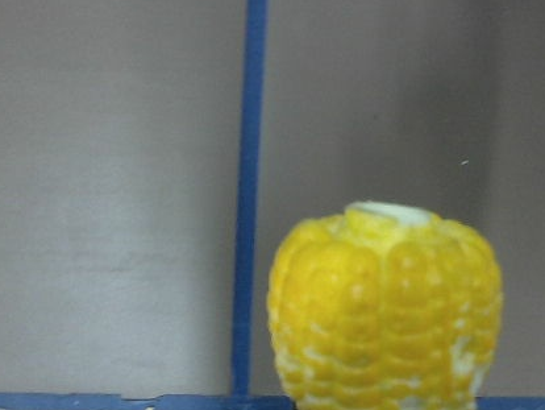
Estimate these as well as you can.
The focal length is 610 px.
Report the depth difference of pixel (273, 17) with respect to pixel (274, 334). (Unit: cm) Reply in plain English.
The range offset of pixel (273, 17) beyond pixel (274, 334) is 17 centimetres.

I'd like the distance from the camera to pixel (486, 292). (Unit: cm) Reply in plain English.
Pixel (486, 292) sits 12 centimetres from the camera.

How far away from the viewer does pixel (111, 8) sit? (Unit: cm) Reply in plain English.
Pixel (111, 8) appears at a camera distance of 30 centimetres.

So how far away from us is pixel (503, 28) in this picture? (Unit: cm) Reply in plain English.
The distance between the lens and pixel (503, 28) is 29 centimetres.

is the camera less than 8.7 centimetres away from pixel (448, 360)
no

Find the distance between pixel (254, 15) and pixel (448, 360). (Unit: cm) Reply in plain English.
The 3D distance between pixel (254, 15) and pixel (448, 360) comes to 22 centimetres.

the depth at pixel (254, 15)? (Unit: cm) Reply in plain English.
Looking through the camera, pixel (254, 15) is about 29 centimetres away.

